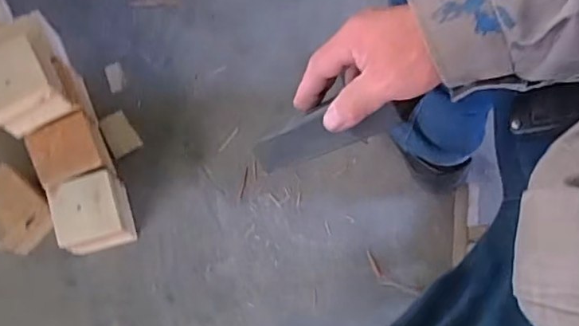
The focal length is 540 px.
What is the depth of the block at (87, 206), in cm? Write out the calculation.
Edges: (52, 225), (130, 205)
True span ~ 11.9 cm
Apparent span = sqrt((130 - 52)**2 + (225 - 205)**2) = 81 px
Distance = focal length * true span / apparent span = 540 * 11.9 / 81 = 79.3 cm
